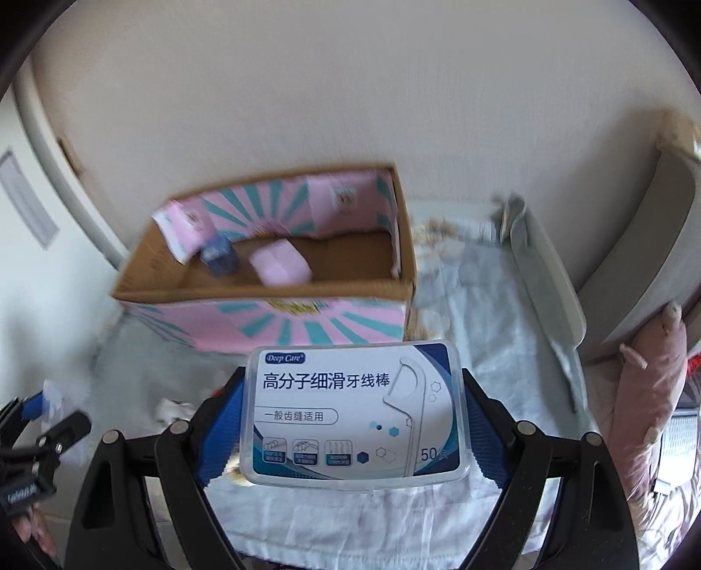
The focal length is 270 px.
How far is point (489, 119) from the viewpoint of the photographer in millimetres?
224

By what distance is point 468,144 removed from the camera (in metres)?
0.258

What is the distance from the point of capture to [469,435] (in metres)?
0.084

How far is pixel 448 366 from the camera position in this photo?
9.9 cm

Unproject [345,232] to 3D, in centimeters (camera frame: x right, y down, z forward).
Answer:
(-0.3, -8.9, 36.0)

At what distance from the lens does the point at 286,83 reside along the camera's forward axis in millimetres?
225

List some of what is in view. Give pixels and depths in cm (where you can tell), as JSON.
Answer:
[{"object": "small blue box", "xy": [219, 254], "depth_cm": 33.1}, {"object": "pink packet", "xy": [281, 263], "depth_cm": 29.0}, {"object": "carton", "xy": [281, 325], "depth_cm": 23.5}, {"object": "pink plush toy", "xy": [649, 386]}, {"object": "floss pick box", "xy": [355, 408], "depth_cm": 9.2}, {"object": "grey chair", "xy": [548, 290], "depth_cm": 26.3}]

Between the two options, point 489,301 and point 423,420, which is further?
point 489,301

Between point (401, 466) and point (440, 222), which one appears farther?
point (440, 222)

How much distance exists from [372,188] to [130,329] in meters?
0.439

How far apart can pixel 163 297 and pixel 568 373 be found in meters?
0.421

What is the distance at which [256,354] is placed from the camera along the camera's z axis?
0.106 metres

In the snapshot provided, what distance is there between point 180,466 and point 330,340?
20.3 centimetres

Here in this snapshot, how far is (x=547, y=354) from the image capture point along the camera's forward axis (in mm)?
234

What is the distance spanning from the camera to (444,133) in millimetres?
254

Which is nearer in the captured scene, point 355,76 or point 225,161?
point 355,76

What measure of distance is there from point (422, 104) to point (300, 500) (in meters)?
0.429

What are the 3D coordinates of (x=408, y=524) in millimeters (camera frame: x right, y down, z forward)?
(55, 206, 176)
